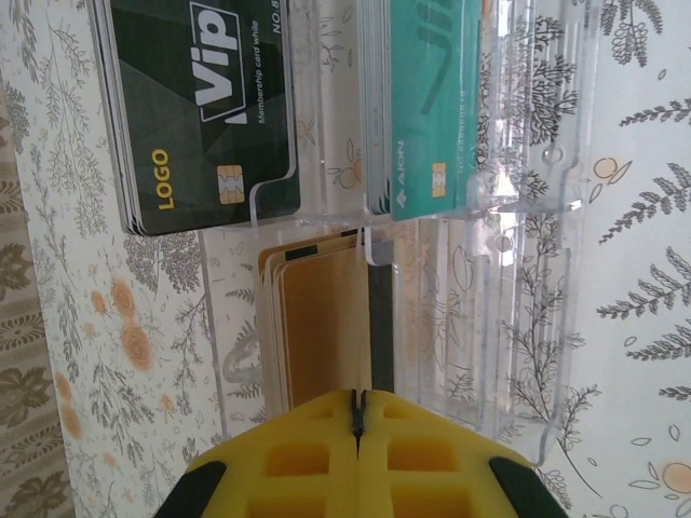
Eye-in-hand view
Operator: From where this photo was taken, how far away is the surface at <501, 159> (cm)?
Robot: 17.2 cm
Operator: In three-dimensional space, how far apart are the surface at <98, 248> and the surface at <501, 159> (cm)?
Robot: 31.7 cm
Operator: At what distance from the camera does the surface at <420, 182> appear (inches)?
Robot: 5.0 in
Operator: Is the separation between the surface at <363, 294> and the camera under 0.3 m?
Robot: yes
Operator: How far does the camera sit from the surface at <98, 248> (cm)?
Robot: 34.0 cm
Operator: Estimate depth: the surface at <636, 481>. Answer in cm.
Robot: 17.2 cm
